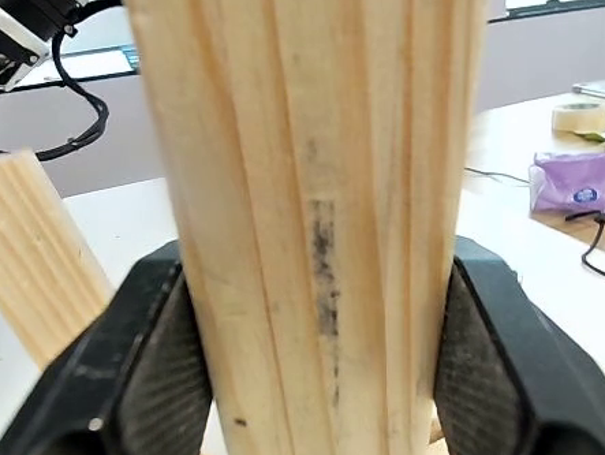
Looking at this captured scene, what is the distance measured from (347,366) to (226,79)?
0.049 meters

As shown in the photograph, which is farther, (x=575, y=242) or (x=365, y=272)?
(x=575, y=242)

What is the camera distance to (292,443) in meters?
0.080

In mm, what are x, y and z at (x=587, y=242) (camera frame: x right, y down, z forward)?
(347, 19, 496)

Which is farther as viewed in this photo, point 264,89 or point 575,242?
point 575,242

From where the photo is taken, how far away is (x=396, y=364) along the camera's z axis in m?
0.072

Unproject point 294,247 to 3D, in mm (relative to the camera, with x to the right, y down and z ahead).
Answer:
(-1, 3, 62)

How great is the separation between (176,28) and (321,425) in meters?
0.069

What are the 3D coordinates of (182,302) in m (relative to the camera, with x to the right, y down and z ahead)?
(-0.020, 0.012, 0.069)

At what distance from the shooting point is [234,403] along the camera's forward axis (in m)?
0.077

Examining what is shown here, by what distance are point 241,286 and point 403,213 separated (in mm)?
28

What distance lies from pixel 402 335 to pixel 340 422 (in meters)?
0.021

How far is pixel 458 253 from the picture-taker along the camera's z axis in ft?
0.243

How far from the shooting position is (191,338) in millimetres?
72

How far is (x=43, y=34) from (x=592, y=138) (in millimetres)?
957

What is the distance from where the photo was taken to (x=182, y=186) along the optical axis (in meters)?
0.061

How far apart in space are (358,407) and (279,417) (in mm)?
15

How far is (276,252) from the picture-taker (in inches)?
2.46

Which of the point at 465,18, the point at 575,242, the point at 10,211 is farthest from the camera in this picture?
the point at 575,242

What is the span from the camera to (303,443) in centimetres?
7.9

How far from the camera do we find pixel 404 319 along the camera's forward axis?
6.8cm

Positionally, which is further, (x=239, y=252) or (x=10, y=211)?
(x=10, y=211)

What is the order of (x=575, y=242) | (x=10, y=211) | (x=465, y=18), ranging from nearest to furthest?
1. (x=465, y=18)
2. (x=10, y=211)
3. (x=575, y=242)
